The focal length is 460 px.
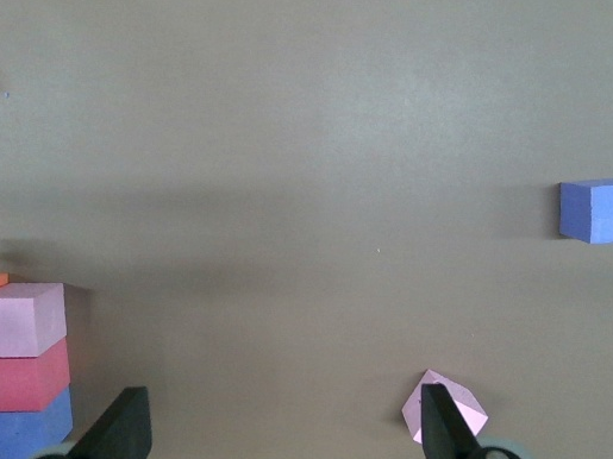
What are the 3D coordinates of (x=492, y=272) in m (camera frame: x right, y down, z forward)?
(0.213, 0.050, 0.524)

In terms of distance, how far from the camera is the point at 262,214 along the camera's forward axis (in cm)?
51.2

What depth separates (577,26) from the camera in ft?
1.566

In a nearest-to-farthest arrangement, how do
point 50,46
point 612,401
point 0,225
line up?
point 50,46 < point 0,225 < point 612,401

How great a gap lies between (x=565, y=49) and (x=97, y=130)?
20.13 inches

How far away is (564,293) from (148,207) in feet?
1.594

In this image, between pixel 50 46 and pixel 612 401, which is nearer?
pixel 50 46

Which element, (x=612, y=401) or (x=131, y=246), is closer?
(x=131, y=246)

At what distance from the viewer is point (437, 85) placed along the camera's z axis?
1.601 ft

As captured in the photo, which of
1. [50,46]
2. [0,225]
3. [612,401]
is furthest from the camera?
[612,401]

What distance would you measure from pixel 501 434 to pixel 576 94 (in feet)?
1.342

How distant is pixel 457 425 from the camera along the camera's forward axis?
121 millimetres

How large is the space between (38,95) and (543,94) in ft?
1.778

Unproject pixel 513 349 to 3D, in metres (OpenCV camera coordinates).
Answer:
(0.245, 0.142, 0.540)

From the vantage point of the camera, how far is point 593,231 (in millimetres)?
455

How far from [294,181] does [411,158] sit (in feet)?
0.427

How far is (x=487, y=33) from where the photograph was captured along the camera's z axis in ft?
1.571

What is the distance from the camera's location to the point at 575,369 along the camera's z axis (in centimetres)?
54.4

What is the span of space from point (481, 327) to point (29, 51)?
58.3 cm

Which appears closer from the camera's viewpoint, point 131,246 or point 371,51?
point 371,51

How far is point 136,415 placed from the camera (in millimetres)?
140

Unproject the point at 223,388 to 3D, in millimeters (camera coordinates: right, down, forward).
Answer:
(-98, 188, 547)

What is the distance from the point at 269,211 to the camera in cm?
51.1
